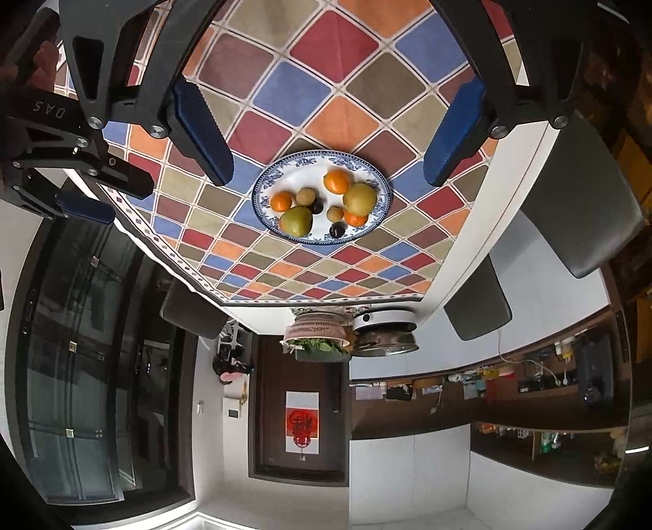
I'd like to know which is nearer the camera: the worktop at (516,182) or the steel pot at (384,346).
worktop

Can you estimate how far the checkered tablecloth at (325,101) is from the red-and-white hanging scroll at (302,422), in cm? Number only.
259.6

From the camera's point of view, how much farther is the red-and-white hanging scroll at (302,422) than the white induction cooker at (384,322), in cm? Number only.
121.9

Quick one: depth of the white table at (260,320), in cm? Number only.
104.5

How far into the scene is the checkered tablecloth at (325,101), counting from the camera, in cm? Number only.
25.2

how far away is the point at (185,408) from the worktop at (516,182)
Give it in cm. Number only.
230.2

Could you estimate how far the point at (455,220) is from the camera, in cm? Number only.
43.9

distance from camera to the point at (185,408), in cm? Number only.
146.7

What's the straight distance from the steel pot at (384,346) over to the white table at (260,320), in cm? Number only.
55.0

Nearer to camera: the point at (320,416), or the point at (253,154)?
point at (253,154)

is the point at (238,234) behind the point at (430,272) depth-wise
No

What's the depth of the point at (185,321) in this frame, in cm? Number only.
81.6

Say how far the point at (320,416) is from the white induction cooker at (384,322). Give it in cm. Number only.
186.0

